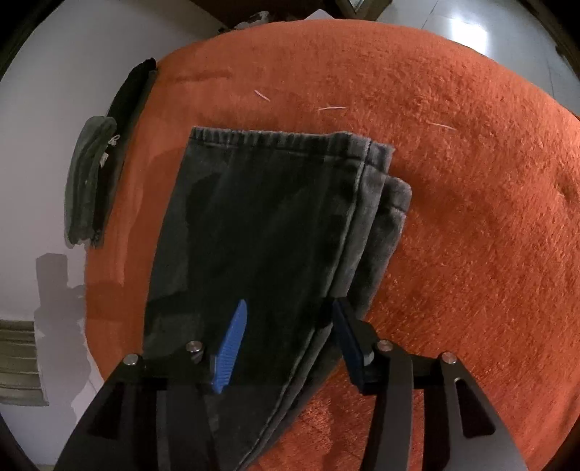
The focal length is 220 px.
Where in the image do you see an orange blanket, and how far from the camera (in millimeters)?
[452, 181], 105 millimeters

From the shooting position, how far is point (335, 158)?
0.134m

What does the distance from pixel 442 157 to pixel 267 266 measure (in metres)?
0.145

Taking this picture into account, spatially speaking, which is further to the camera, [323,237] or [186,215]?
[186,215]

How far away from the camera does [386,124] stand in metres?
0.126

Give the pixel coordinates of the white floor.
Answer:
(42,91)

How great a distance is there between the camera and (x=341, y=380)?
14.2 centimetres

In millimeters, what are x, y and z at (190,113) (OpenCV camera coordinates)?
(-146, -193, 264)

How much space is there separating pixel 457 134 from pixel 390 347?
13.3 centimetres

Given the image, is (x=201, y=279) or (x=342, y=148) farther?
(x=201, y=279)

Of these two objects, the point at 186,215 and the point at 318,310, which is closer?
the point at 318,310

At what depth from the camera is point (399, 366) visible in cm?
6.2

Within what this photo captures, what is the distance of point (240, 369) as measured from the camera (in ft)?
0.571

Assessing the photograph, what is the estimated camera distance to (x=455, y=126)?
0.326ft

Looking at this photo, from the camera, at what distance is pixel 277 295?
0.520ft

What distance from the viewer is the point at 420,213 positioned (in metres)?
0.119

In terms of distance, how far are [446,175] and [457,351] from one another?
11.1 centimetres

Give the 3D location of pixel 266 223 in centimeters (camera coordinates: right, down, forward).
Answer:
(-1.7, -1.6, 16.9)

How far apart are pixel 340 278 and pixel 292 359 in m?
0.071
